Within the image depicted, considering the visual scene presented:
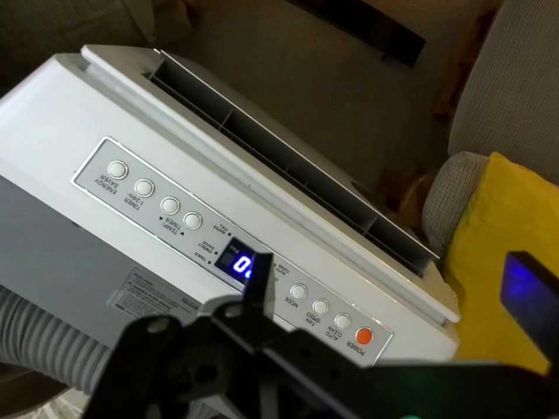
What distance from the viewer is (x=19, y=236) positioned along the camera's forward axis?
0.40m

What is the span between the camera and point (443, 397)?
84 millimetres

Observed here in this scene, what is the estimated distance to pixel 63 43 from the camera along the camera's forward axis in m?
0.50

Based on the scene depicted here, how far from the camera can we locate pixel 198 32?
1.13m

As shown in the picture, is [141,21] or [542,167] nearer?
[141,21]

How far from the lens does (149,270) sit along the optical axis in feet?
1.31

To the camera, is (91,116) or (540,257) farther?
(540,257)

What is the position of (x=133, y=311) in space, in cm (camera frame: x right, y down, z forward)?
(-13.9, 9.8, 42.0)

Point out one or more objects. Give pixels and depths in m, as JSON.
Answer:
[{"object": "lit blue display", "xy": [240, 263], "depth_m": 0.384}, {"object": "orange power button", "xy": [364, 336], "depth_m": 0.400}, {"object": "grey hose", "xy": [23, 332], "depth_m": 0.612}]

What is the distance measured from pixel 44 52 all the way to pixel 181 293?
32.1cm

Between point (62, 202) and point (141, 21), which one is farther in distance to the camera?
point (141, 21)

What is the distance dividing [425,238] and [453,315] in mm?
405

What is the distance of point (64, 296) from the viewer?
42.3cm

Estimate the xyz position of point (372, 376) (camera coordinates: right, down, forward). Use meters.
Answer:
(0.018, 0.033, 0.082)

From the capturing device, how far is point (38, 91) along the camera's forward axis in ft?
1.18

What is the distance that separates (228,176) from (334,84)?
851 mm

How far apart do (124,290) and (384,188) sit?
3.004 feet

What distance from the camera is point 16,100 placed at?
0.36 metres
